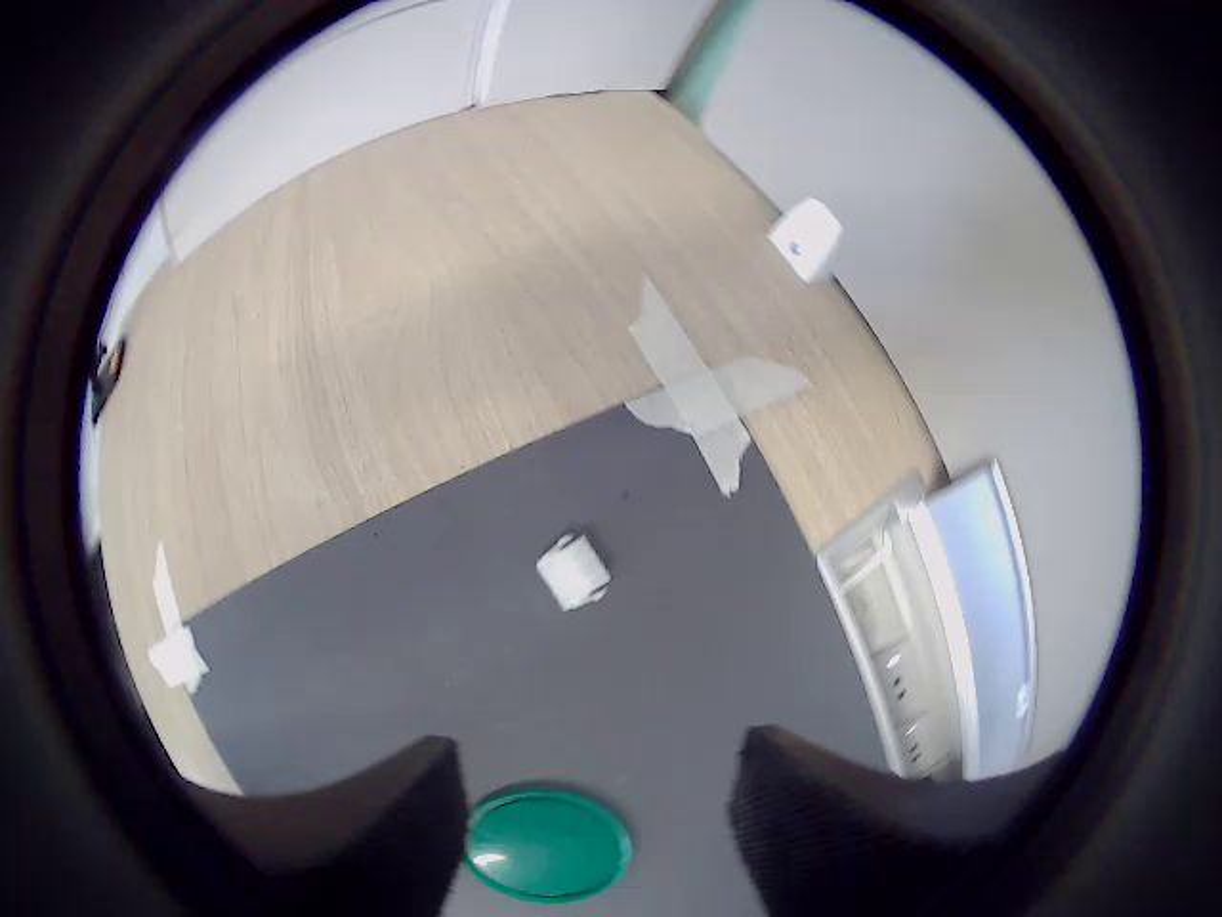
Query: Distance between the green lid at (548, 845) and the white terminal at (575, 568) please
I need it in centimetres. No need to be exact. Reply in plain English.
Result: They're about 15 centimeters apart.
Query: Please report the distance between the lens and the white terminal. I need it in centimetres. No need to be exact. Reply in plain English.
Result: Depth: 24 centimeters.
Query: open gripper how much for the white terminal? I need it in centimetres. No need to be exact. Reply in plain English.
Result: 3 centimeters, roughly.
